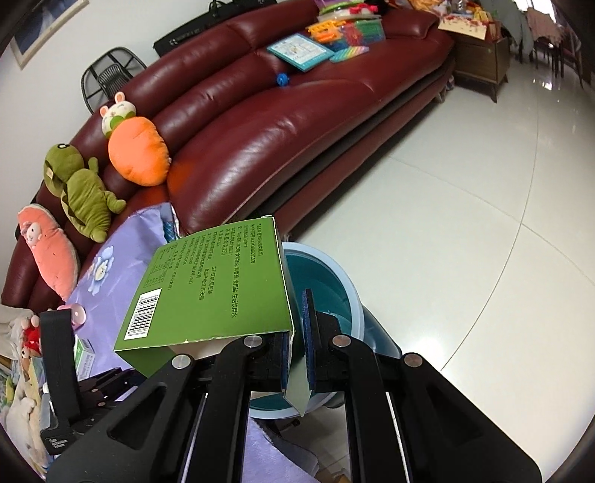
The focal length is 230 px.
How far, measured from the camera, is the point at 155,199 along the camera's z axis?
0.685 m

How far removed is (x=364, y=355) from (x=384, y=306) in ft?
2.048

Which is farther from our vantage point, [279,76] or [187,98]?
[279,76]

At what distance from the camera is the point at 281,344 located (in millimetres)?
84

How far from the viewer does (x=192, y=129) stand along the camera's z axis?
0.852m

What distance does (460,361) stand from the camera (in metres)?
0.445

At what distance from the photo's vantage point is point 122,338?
0.298 feet

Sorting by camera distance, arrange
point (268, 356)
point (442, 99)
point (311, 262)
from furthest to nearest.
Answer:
point (442, 99), point (311, 262), point (268, 356)

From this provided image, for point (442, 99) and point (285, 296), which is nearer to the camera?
point (285, 296)

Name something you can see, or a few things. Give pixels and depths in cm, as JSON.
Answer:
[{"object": "box", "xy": [220, 289], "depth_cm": 11.9}, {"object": "orange carrot", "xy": [138, 154], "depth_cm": 68.3}, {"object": "bin", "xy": [351, 308], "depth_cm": 23.6}]

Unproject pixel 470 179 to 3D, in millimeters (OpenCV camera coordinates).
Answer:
(698, -247, 716)

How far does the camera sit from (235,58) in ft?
2.807

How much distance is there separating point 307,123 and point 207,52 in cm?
76.3

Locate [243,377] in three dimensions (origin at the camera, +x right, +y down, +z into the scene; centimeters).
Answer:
(-1.7, 4.3, 6.2)

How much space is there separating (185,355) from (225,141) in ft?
2.247

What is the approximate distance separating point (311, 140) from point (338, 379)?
62.0 cm

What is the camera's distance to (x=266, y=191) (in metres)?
0.596

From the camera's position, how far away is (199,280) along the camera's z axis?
0.420 ft
